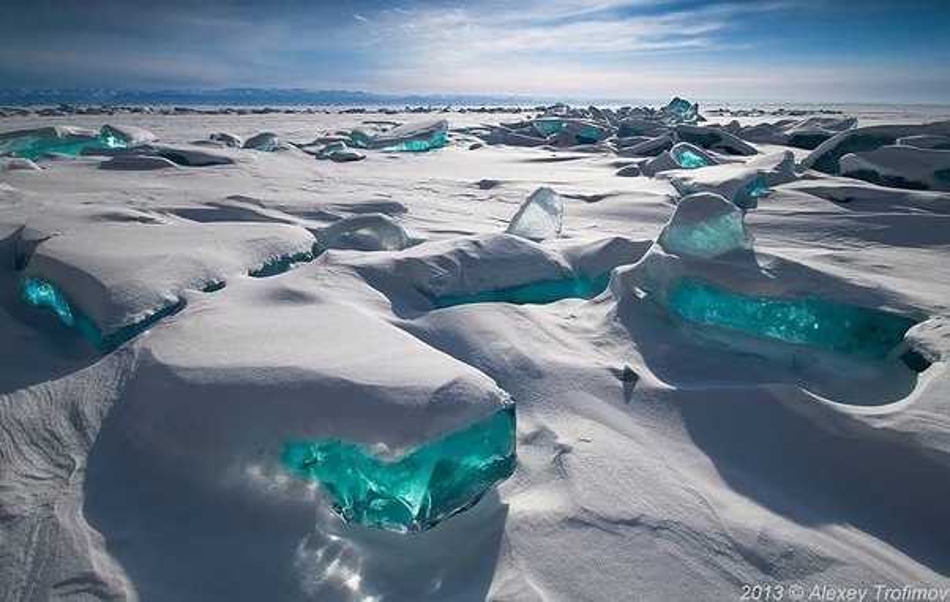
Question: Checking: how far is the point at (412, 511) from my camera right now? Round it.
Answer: 4 ft

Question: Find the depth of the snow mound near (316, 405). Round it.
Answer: 4 ft

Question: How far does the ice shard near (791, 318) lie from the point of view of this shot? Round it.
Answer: 7 ft

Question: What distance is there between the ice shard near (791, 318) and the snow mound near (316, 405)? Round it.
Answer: 5 ft

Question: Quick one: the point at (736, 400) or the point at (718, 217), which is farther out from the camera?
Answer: the point at (718, 217)

